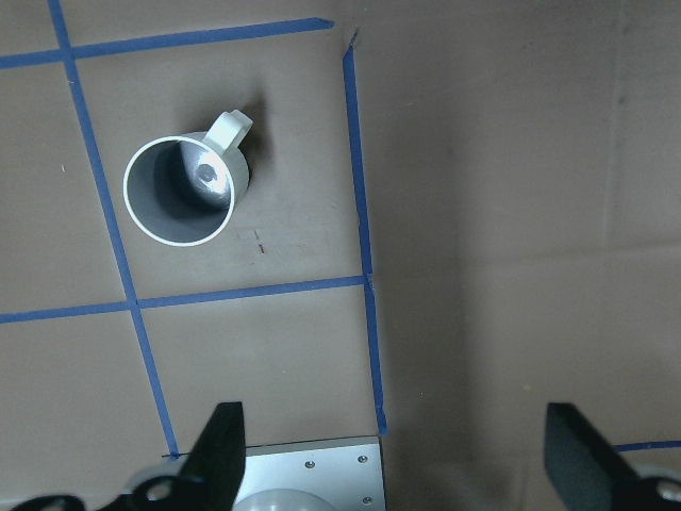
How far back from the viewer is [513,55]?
0.439m

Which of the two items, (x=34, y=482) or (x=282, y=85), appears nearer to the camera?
(x=282, y=85)

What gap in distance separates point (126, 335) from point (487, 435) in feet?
1.353

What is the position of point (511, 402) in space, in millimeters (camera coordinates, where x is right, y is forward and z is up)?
(187, 550, -162)

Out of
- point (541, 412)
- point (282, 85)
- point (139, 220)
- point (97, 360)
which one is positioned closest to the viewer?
point (139, 220)

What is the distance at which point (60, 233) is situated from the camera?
478 mm

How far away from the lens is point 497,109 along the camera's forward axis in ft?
1.486

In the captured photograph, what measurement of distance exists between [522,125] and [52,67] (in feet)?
1.392

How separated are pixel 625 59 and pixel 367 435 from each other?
0.458 metres

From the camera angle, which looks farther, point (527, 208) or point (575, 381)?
point (575, 381)

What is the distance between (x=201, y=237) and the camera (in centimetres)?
40.1

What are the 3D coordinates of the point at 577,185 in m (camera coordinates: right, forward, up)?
(0.226, 0.476, 0.069)

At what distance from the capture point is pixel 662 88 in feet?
1.478

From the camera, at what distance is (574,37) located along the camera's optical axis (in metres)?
0.435

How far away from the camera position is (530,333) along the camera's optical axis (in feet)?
1.721

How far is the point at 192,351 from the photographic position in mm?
521

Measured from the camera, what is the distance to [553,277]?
1.658 ft

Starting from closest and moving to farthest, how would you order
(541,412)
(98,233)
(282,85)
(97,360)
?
(282,85)
(98,233)
(97,360)
(541,412)

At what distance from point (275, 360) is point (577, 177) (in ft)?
1.165

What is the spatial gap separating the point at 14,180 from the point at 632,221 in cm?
59.7

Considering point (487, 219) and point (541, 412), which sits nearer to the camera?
point (487, 219)

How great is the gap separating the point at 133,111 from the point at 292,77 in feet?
0.481

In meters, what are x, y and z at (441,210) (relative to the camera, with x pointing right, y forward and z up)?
(0.095, 0.481, 0.046)
